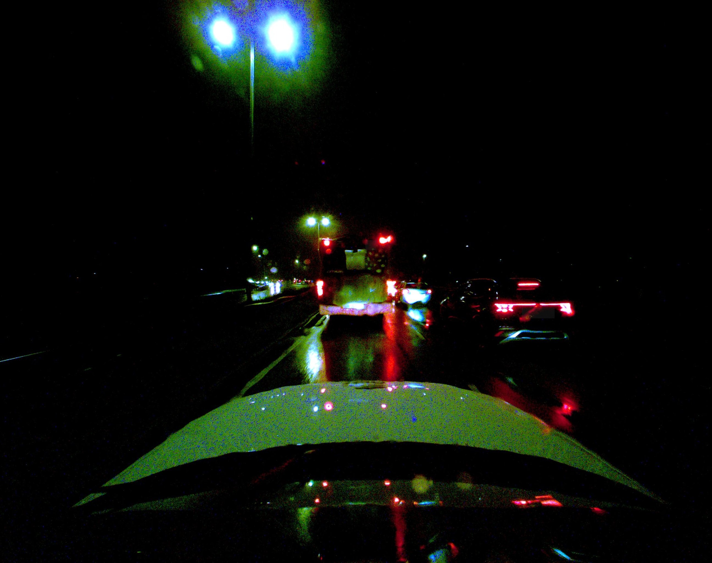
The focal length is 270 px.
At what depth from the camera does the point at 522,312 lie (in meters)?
5.12

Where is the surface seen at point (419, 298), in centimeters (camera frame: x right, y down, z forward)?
(338, 105, 1536)

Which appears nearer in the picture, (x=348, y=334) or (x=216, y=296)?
(x=348, y=334)

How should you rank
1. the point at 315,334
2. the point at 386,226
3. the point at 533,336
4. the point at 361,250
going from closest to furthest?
the point at 533,336 < the point at 315,334 < the point at 361,250 < the point at 386,226

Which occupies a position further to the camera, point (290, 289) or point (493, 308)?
point (290, 289)

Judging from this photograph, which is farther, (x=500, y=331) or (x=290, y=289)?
(x=290, y=289)

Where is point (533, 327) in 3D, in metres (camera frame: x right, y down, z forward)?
(3.26, 0.90, 5.05)

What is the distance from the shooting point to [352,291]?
8881mm

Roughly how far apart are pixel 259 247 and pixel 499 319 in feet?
232

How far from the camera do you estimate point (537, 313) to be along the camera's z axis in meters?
5.07

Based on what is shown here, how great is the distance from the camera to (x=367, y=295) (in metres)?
8.87

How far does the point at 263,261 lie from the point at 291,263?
21.7 ft

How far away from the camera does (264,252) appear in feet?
230

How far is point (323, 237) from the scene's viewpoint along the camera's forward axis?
899 cm

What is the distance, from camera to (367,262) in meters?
8.88

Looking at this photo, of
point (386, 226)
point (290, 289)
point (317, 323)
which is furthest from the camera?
point (386, 226)

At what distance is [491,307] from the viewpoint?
536 cm

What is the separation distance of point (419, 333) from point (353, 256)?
3.26 metres

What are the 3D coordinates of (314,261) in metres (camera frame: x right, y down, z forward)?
(-1.52, -0.61, 8.81)

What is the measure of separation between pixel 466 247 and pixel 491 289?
129ft

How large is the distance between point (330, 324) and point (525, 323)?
6.10 m

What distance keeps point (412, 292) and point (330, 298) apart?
7625mm

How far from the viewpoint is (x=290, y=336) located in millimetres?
7438
